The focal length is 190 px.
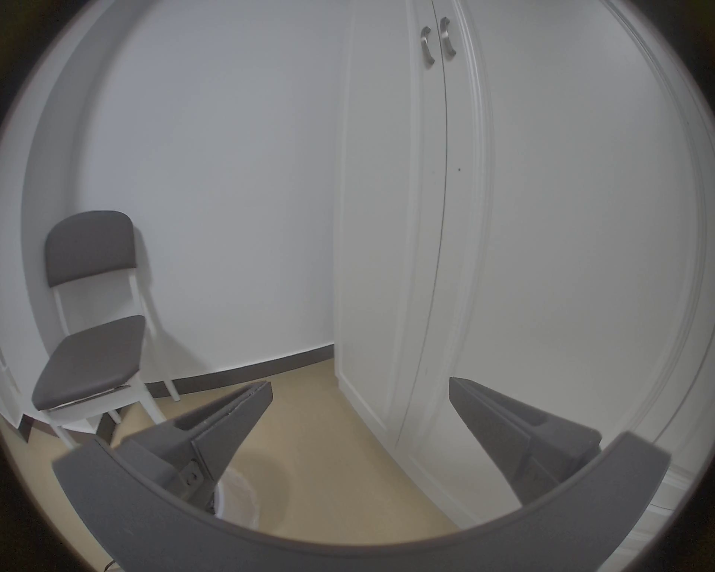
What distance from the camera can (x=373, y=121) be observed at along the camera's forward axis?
363 mm

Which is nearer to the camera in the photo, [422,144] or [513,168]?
[513,168]

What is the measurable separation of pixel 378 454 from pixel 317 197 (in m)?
0.994

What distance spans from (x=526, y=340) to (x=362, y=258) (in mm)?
387

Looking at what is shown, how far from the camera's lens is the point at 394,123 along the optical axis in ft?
1.025

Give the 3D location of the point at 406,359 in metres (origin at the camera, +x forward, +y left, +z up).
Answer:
(0.388, -0.103, -0.153)

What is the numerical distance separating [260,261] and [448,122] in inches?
28.48

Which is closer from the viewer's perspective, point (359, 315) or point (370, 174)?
point (370, 174)

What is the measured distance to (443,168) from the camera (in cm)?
25.3

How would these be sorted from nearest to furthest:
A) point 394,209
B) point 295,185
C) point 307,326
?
1. point 394,209
2. point 295,185
3. point 307,326

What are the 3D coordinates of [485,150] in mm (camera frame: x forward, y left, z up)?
(192, -169, 181)

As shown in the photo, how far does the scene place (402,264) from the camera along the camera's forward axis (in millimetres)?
365

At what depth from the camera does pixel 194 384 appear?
0.646 m

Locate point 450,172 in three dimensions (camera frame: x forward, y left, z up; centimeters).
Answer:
(24.6, -13.8, 17.2)

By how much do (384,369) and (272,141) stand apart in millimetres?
860

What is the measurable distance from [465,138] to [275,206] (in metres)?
0.667

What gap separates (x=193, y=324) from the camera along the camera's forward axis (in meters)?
0.608

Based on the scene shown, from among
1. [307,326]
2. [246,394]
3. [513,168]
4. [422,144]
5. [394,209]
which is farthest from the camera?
[307,326]

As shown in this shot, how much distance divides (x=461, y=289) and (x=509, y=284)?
2.83 inches

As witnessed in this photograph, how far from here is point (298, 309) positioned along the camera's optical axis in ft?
2.786

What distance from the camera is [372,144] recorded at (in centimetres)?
38.3

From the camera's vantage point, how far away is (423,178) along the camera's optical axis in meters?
0.288

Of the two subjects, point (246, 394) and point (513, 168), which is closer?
point (246, 394)
